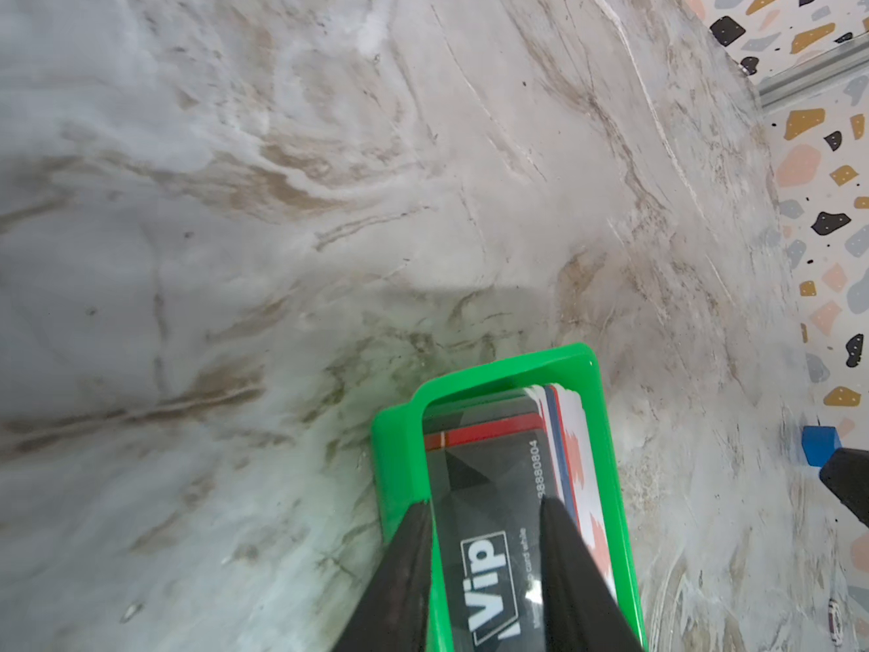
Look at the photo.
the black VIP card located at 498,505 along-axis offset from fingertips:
36 mm
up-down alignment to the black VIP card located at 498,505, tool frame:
38 mm down
